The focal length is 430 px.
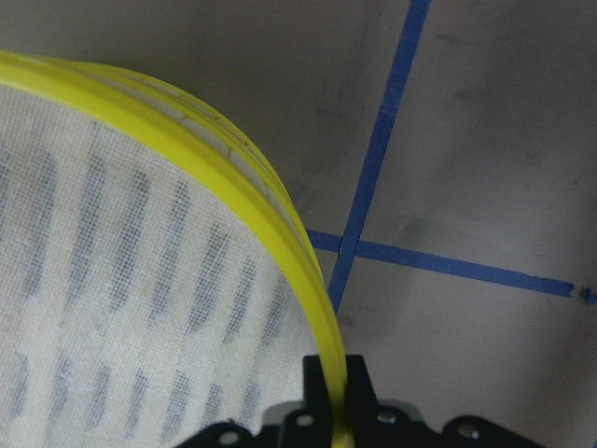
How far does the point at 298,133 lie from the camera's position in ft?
0.744

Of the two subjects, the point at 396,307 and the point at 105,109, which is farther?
the point at 396,307

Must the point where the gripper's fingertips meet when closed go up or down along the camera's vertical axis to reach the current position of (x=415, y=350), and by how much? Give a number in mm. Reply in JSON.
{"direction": "down", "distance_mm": 23}

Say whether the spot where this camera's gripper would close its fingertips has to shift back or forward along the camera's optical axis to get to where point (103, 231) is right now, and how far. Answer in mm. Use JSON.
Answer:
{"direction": "back", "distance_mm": 18}

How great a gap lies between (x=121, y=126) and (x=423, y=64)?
172mm

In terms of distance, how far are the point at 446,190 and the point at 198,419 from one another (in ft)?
0.573

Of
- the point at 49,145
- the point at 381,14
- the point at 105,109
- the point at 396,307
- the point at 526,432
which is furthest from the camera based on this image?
the point at 526,432

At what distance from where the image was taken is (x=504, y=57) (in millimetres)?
229

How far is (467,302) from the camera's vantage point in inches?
10.70

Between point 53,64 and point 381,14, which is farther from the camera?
point 381,14

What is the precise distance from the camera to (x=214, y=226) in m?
0.144

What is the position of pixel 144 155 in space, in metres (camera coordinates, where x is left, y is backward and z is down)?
(0.050, -0.134, -0.020)

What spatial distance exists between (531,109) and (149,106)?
21.5 centimetres

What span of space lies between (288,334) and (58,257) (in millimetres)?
83

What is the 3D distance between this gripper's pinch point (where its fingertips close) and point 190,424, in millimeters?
58

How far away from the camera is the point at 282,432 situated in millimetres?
108

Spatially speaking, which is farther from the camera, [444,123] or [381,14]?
[444,123]

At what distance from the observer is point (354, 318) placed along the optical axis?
26.4 cm

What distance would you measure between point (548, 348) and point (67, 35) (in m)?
0.339

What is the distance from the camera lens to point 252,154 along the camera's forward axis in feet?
0.573

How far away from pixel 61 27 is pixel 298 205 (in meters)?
0.142

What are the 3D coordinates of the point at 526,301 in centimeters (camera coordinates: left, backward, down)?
(-14.3, -27.8, 5.2)

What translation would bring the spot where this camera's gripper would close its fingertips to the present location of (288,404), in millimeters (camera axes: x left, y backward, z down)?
(17, -5, 10)

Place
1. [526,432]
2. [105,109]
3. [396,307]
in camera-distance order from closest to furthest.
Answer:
[105,109] < [396,307] < [526,432]

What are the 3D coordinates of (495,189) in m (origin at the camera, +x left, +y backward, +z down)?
(-0.112, -0.251, -0.019)

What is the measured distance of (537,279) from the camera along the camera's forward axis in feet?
0.898

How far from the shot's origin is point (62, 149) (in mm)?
130
